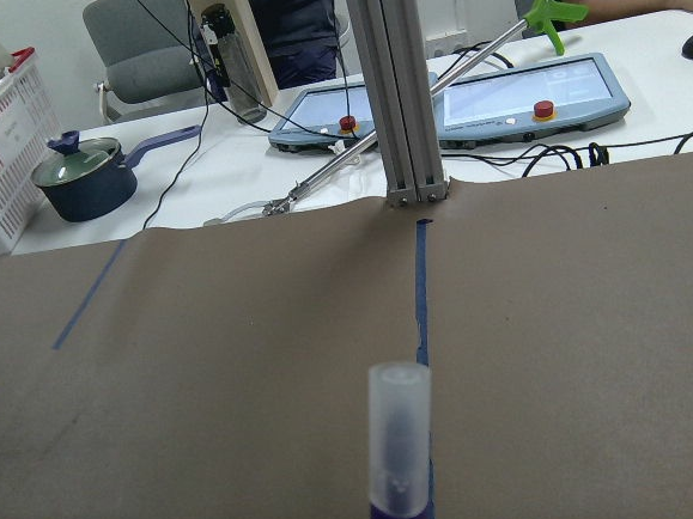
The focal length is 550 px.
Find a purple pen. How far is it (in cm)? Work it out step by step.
Position in the image: (399, 386)
Edges: (370, 458), (429, 458)
Span in the image = 429 - 370 = 59 px
Real span ~ 1.6 cm
Distance = focal length * real span / span in the image = 550 * 1.6 / 59 = 14.9 cm
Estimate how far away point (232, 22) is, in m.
1.090
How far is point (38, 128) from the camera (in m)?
1.153
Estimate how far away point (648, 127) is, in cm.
82.2
